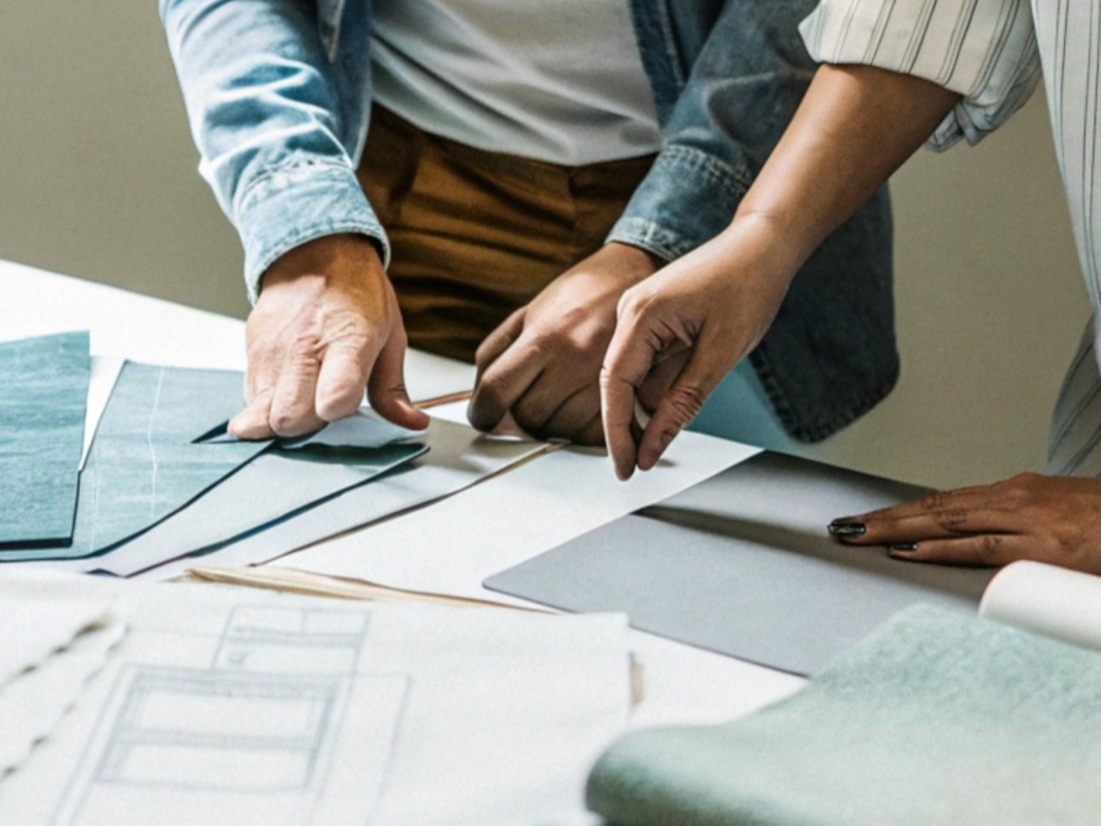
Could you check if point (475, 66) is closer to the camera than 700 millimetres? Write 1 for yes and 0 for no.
0

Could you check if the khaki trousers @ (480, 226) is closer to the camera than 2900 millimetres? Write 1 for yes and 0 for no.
1

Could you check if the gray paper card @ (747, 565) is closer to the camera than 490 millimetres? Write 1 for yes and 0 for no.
0

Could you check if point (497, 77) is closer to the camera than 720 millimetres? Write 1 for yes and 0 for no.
0

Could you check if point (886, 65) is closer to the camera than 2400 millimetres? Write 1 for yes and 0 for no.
1

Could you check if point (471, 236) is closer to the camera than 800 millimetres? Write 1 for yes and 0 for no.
0

